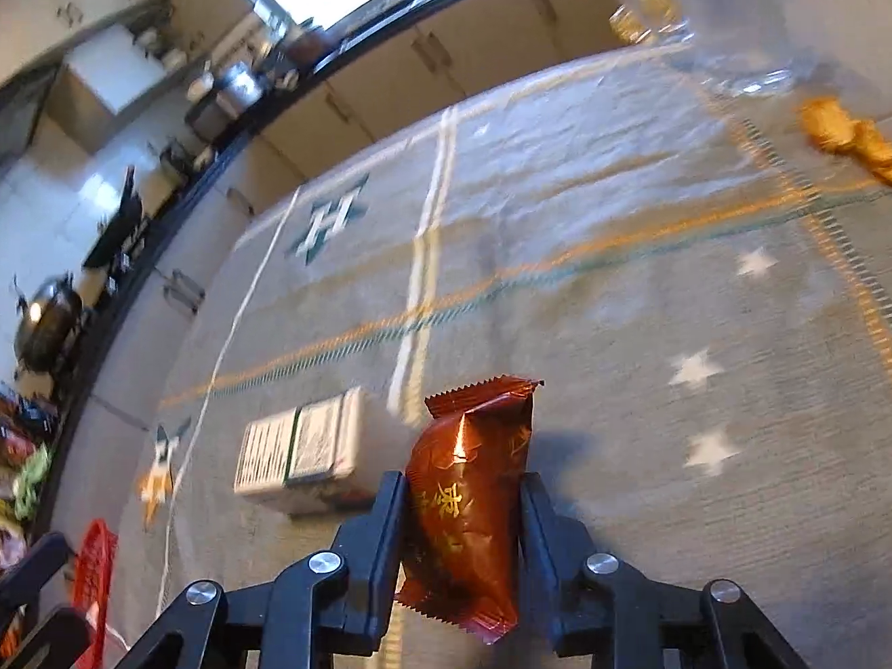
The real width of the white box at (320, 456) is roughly five centimetres.
